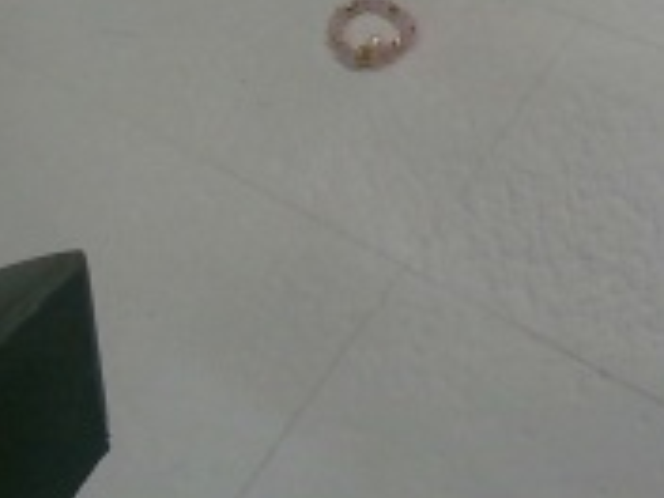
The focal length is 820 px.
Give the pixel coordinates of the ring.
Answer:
(375,32)

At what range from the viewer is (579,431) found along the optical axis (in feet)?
0.572

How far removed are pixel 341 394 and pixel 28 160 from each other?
4.92 inches

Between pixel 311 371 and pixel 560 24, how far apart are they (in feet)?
0.400

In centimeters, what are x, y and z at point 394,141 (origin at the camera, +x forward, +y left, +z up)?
(22.3, -1.8, 2.9)

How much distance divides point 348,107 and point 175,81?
0.057m

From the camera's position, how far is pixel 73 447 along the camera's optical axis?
0.283 feet

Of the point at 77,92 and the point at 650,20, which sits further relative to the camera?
the point at 77,92

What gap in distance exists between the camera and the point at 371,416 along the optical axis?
0.188m

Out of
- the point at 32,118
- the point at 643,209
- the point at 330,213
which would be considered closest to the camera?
the point at 643,209

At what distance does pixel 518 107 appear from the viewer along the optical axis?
21.9cm

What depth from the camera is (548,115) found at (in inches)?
8.47

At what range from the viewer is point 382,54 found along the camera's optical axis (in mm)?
239

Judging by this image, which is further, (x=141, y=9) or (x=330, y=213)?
(x=141, y=9)

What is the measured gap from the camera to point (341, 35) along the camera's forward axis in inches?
9.71

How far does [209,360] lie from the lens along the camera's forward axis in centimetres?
20.6

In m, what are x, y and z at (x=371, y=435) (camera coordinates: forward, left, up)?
(0.186, -0.010, -0.042)

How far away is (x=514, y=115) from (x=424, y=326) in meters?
0.065
